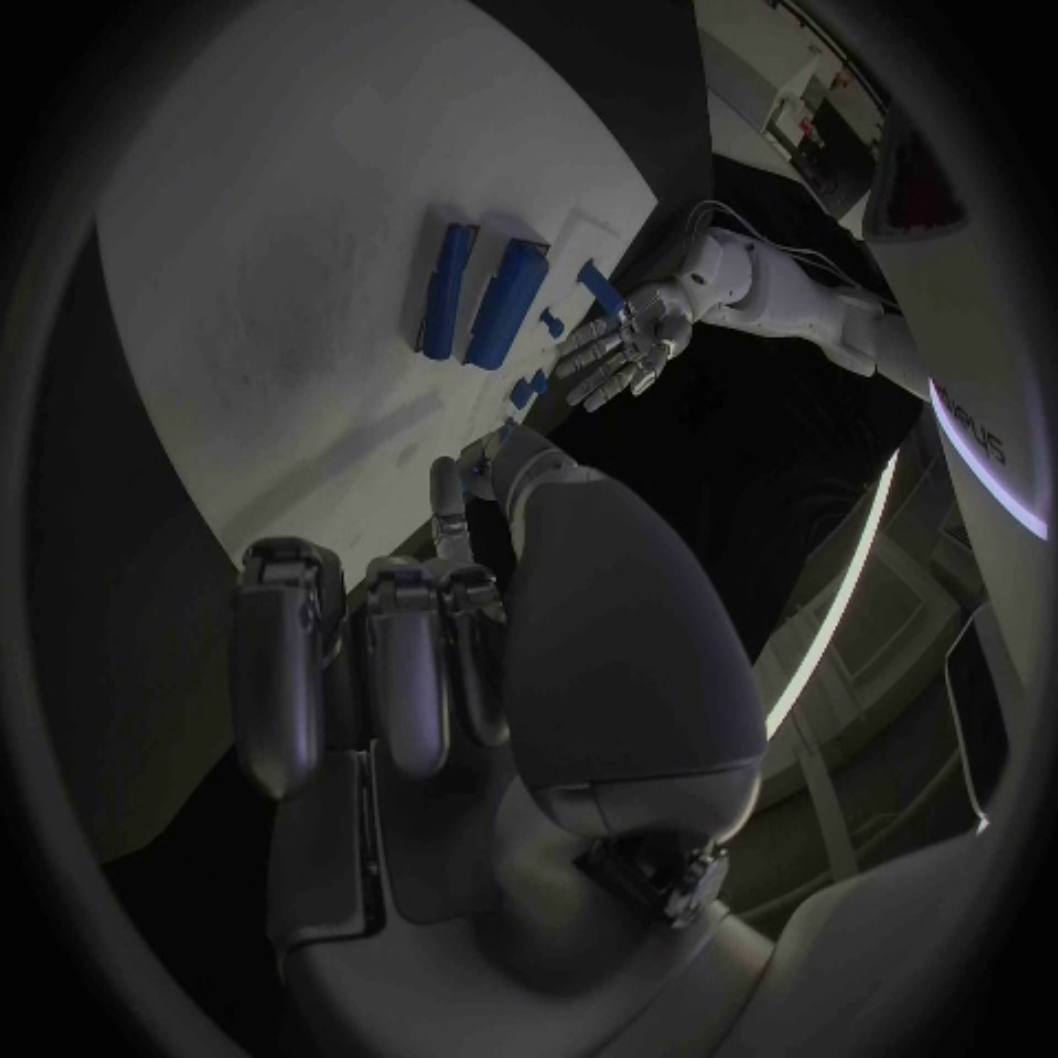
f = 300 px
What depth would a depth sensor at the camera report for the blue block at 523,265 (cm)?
13.2 centimeters.
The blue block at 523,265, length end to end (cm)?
7.0 centimeters.
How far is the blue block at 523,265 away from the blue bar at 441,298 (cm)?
4.6 centimeters.
